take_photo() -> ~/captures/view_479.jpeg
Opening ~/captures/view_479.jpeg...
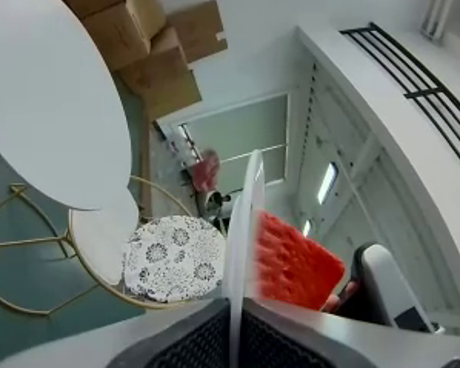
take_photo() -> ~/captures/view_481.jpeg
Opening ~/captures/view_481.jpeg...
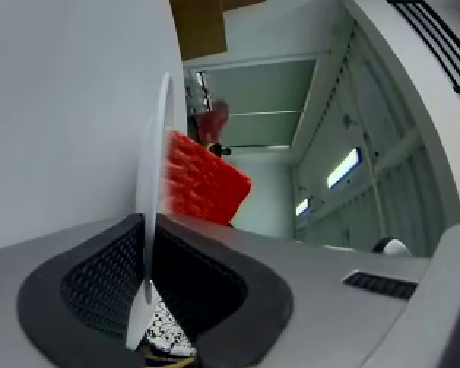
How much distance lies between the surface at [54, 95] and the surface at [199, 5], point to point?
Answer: 7.1 feet or so.
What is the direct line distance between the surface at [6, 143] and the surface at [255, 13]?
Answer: Estimated: 10.4 feet.
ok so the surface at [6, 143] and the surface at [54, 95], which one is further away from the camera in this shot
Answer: The surface at [54, 95] lies farther out.
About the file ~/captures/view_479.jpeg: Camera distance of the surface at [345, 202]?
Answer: Its depth is about 11.6 feet.
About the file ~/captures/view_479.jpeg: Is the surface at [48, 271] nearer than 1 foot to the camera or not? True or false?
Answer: false
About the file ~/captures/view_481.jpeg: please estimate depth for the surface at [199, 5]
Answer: 5.2 feet from the camera.
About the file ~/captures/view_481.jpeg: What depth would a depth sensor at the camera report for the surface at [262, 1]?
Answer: Around 6.8 feet.
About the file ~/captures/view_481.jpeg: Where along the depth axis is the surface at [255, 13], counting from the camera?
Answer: Approximately 7.8 feet.
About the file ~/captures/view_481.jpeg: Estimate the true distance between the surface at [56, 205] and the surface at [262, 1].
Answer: 9.5 feet
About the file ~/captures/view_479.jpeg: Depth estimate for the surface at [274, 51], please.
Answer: I'd say 10.1 feet.
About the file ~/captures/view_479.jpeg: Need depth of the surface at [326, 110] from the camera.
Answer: It's 11.1 feet away.
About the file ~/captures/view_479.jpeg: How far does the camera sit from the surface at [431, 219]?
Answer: Roughly 4.8 feet from the viewpoint.
